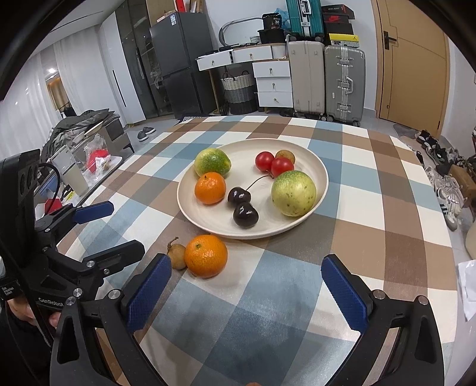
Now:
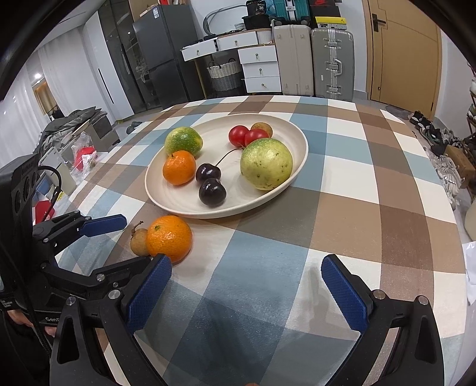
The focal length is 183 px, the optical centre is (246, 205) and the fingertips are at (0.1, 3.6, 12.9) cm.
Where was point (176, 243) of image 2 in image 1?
[216, 260]
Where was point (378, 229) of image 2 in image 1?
[382, 252]
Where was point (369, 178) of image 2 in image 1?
[378, 206]
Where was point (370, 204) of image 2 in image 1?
[377, 230]
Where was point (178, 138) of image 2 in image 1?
[210, 159]
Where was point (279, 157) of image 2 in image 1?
[306, 190]
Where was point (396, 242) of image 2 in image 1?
[396, 263]
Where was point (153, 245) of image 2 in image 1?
[195, 261]
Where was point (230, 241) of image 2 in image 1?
[260, 259]
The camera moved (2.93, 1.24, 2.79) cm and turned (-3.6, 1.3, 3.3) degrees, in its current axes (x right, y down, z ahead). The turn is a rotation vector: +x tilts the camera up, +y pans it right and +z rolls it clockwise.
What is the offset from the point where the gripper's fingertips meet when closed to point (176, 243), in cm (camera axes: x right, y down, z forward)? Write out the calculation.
In image 1: (216, 260)
Lens distortion: too large to triangulate
Estimated depth ~ 14.7 cm
Right of the camera ~ -6.1 cm
Down from the camera ~ 3.2 cm
Offset = (right, down, depth) - fingertips = (-6.1, 3.2, 14.7) - (0.1, 3.6, 12.9) = (-6.2, -0.4, 1.8) cm
Between the fingers? no
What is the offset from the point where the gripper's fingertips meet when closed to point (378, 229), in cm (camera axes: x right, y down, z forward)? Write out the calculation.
In image 1: (382, 252)
Lens distortion: too large to triangulate
Estimated depth ~ 14.9 cm
Right of the camera ~ 13.3 cm
Down from the camera ~ 2.5 cm
Offset = (right, down, depth) - fingertips = (13.3, 2.5, 14.9) - (0.1, 3.6, 12.9) = (13.2, -1.1, 2.0) cm
Between the fingers? no
